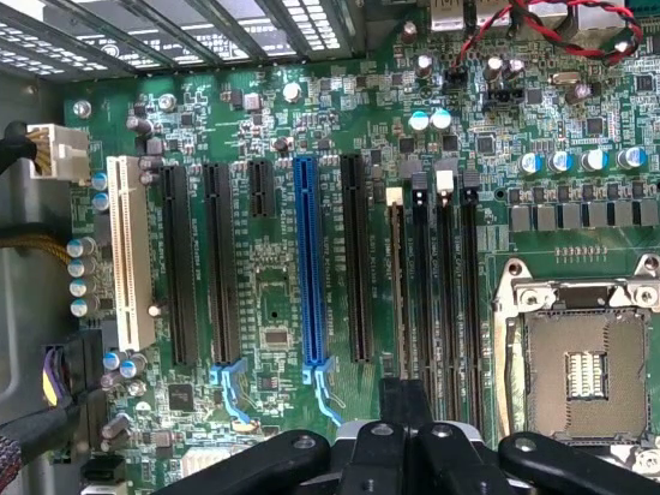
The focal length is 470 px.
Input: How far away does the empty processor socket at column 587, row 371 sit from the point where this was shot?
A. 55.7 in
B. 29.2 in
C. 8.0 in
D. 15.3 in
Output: C
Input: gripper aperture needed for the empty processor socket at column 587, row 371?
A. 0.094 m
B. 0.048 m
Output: B
